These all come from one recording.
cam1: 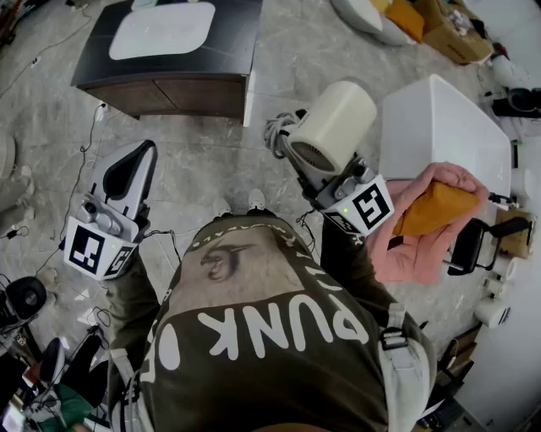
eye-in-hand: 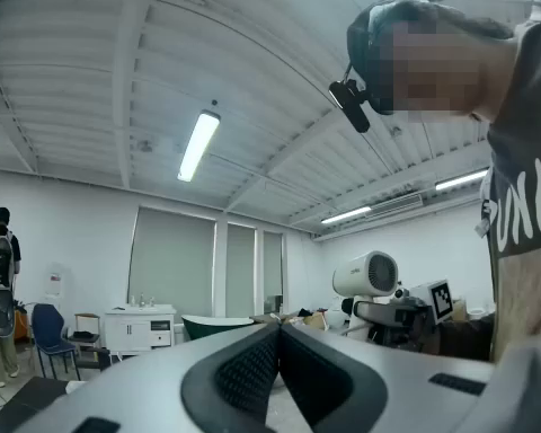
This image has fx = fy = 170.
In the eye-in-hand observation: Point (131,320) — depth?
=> 176cm
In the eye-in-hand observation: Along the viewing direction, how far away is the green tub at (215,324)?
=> 220cm
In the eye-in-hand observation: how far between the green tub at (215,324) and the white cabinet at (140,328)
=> 115cm
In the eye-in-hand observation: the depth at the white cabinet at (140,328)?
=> 179cm
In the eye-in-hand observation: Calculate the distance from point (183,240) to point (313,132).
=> 300cm
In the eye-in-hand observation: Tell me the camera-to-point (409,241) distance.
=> 336cm
